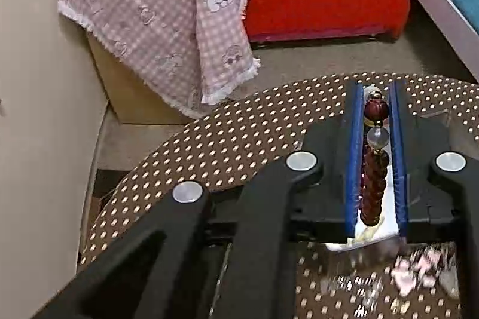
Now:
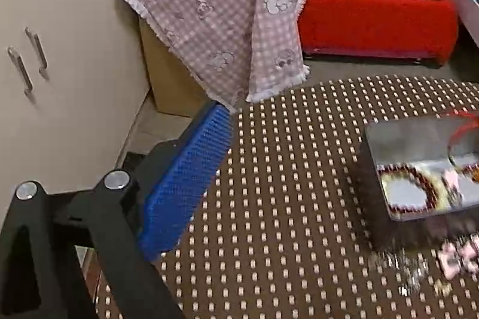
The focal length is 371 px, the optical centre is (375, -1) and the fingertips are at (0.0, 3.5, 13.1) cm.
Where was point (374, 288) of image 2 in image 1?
[329, 313]
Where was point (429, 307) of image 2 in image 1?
out of view
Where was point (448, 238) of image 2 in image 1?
[401, 254]
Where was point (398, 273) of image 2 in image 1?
[352, 295]
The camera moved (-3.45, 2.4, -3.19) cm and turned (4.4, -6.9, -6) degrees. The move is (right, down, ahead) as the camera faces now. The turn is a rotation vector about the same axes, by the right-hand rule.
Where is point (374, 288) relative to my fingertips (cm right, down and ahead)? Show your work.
Match in image 1: (329, 313)
Lens distortion: too large to triangulate
Depth by eye ≈ 21.4 cm
Right of the camera ≈ 0.0 cm
Down from the camera ≈ 21.7 cm
Offset = (right, down, depth) − fingertips = (0.0, 21.7, 21.4) − (0.0, 3.5, 13.1) = (0.0, 18.2, 8.3) cm
Between the fingers? no
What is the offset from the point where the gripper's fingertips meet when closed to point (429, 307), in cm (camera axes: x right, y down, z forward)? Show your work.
Match in image 1: out of view, so can't triangulate
Depth by eye ≈ 20.2 cm
Right of the camera ≈ 4.0 cm
Down from the camera ≈ 23.0 cm
Offset = (right, down, depth) − fingertips = (4.0, 23.0, 20.2) − (0.0, 3.5, 13.1) = (4.0, 19.5, 7.1) cm
Between the fingers? no
